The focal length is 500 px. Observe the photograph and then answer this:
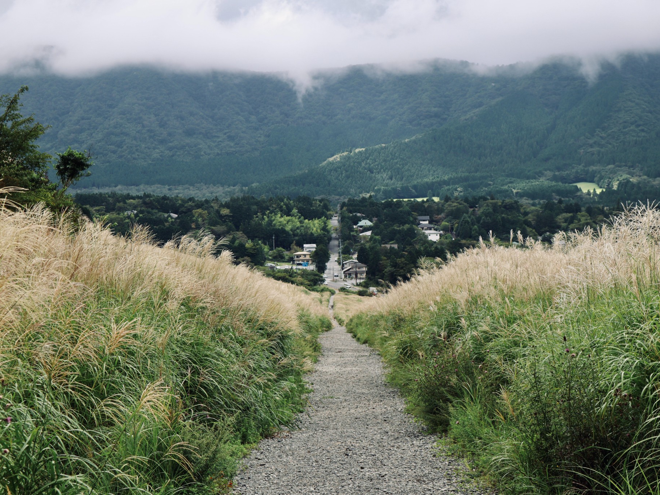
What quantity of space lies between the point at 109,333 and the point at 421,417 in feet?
14.2

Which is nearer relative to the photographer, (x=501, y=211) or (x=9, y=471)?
(x=9, y=471)

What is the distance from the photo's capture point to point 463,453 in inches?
213

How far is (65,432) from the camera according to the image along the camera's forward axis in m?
3.35

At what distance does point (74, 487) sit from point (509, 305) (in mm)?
5395

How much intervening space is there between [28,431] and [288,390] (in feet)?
16.1

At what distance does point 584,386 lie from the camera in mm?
3734

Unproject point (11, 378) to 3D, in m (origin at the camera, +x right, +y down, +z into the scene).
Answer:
(-2.17, 0.89, 3.36)

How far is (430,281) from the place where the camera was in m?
11.4

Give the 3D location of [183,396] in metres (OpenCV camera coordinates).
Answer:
(-1.58, 1.60, 5.37)

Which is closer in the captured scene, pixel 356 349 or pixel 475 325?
pixel 475 325

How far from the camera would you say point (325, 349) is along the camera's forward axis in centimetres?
1633

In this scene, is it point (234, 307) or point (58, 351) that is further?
point (234, 307)

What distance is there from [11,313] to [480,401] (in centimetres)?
484

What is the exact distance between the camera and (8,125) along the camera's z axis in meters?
13.7

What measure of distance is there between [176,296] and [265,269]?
41.6 m

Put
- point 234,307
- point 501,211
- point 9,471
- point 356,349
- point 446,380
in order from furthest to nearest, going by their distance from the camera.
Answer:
point 501,211
point 356,349
point 234,307
point 446,380
point 9,471

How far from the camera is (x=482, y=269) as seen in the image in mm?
8860

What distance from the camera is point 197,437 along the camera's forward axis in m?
4.60

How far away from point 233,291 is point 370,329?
1035 centimetres

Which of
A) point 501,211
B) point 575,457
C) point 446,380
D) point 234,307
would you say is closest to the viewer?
point 575,457

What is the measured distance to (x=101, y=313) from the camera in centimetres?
499

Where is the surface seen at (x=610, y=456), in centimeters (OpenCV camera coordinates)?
(200, 150, 364)
